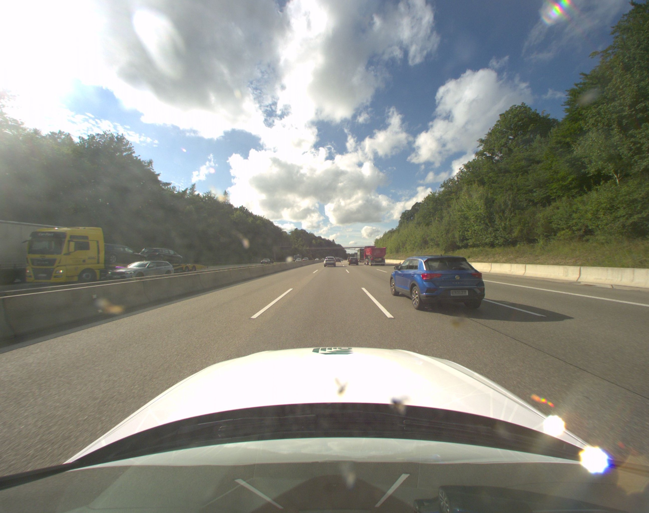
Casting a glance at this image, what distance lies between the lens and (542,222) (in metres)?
21.6

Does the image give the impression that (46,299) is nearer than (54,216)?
Yes

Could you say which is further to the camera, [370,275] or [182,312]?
[370,275]

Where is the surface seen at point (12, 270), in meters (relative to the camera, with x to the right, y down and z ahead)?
(-20.67, 0.97, 15.88)

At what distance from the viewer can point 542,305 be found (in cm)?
731

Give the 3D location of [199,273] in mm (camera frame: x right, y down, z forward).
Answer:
(-7513, 1081, 14056)

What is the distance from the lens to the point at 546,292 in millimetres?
9561

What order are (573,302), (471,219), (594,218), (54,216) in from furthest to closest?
1. (54,216)
2. (471,219)
3. (594,218)
4. (573,302)

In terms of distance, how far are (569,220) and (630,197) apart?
5283 mm

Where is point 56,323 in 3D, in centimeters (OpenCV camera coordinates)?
(-627, 155, 559)

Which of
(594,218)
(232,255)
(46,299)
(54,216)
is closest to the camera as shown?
(46,299)

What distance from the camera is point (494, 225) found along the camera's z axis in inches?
1085

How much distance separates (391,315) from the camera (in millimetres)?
6182

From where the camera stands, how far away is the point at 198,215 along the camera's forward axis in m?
69.2

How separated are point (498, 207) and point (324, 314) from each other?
29.2m

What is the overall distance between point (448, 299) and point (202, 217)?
7518 centimetres

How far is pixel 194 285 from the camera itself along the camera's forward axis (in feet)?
37.1

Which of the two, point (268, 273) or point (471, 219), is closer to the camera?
point (268, 273)

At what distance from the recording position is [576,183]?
26.5m

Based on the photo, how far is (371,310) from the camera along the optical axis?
22.5ft

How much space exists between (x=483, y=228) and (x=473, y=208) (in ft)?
12.3

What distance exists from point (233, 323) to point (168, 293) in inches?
218

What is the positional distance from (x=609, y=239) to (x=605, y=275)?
26.0ft
